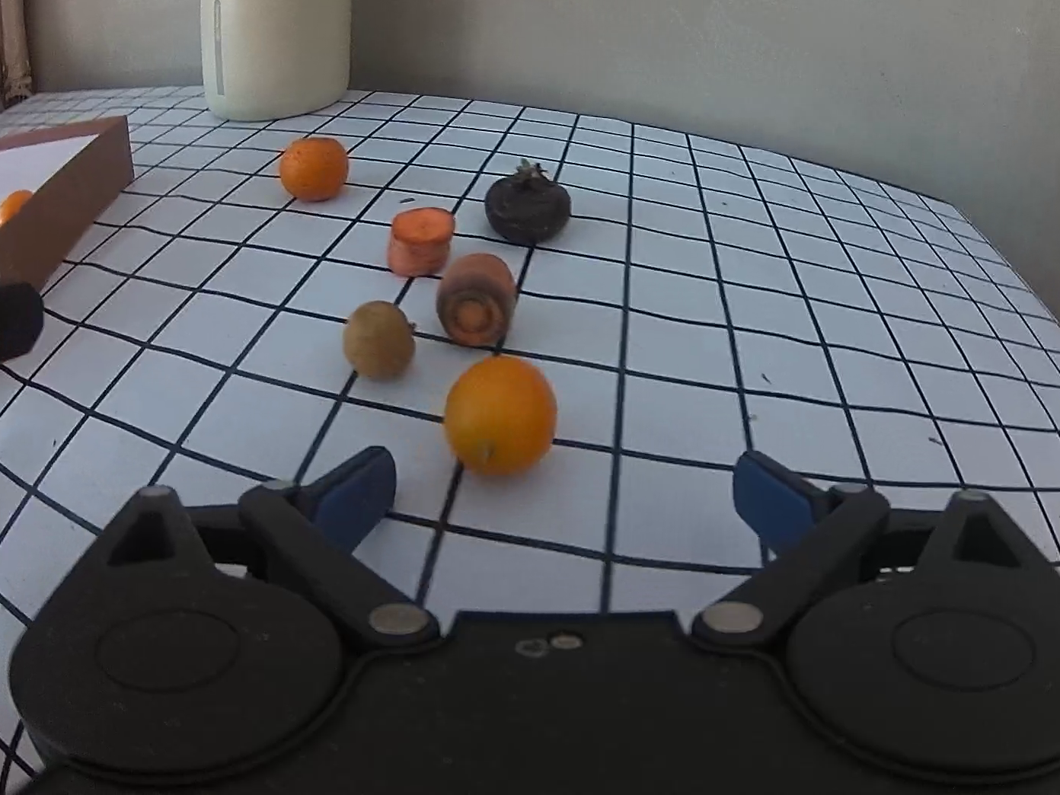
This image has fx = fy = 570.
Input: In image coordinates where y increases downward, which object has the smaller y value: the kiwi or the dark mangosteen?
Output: the dark mangosteen
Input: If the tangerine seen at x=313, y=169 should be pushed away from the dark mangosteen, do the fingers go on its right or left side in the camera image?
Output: right
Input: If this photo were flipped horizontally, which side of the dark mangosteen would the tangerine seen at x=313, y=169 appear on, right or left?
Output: right
